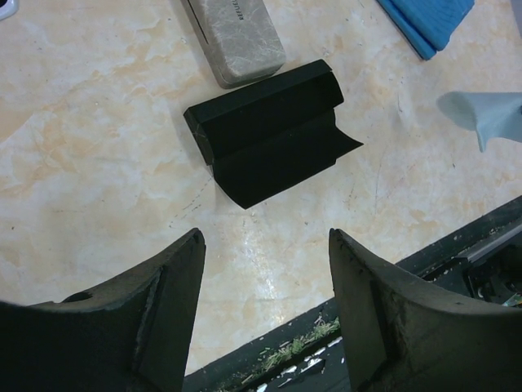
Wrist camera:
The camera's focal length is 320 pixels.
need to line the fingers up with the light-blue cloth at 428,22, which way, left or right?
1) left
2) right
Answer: 2
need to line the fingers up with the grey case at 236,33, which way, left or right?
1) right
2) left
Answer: 2
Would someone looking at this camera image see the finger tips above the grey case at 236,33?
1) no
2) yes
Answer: 1
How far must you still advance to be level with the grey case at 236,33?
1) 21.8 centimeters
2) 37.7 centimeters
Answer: 1
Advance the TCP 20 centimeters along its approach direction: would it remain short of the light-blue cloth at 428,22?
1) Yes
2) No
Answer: 1
